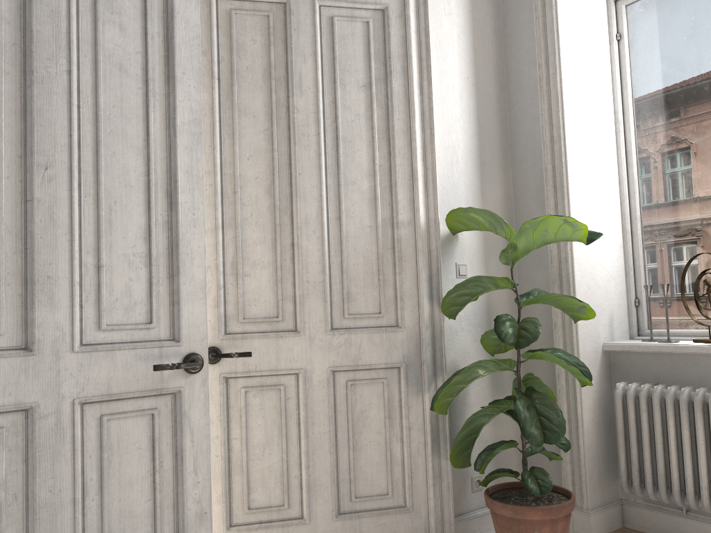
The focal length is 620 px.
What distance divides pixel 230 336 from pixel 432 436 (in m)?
1.08

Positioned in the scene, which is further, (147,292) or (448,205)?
(448,205)

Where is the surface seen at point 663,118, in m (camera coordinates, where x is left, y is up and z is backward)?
(-1.63, 0.81, -3.26)

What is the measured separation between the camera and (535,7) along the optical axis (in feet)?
10.7

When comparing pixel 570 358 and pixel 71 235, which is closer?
pixel 71 235

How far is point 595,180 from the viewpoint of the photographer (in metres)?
3.28

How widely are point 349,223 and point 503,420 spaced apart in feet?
4.39

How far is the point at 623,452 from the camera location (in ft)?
9.82

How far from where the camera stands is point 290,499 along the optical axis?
9.23 ft

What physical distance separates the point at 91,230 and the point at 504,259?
175cm

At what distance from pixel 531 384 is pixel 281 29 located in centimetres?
207

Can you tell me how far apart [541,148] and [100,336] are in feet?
7.76

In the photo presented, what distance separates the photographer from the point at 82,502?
208 centimetres

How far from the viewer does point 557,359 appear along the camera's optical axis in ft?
8.93

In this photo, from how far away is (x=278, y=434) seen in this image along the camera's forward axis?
2823mm

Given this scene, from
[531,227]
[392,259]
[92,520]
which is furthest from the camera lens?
[392,259]

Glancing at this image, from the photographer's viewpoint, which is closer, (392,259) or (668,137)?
(392,259)

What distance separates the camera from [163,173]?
2336mm

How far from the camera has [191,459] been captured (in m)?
2.29

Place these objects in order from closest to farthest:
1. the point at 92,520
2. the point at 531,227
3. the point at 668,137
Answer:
the point at 92,520
the point at 531,227
the point at 668,137

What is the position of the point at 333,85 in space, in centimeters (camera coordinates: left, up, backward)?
(11, 91, -300)

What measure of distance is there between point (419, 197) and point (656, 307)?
4.70ft

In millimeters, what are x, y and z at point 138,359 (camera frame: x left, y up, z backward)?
(778, -316, -2209)
